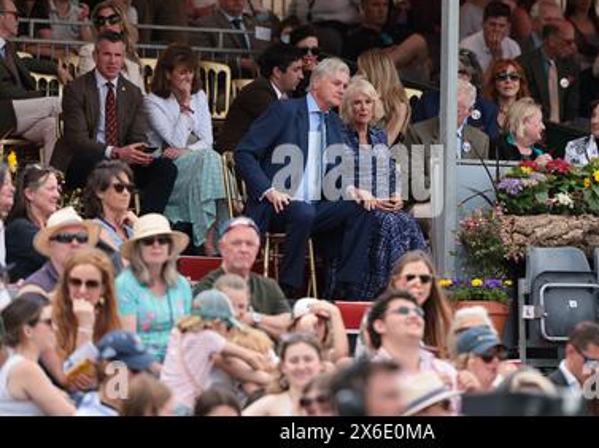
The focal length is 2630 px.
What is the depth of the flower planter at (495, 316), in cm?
1750.0
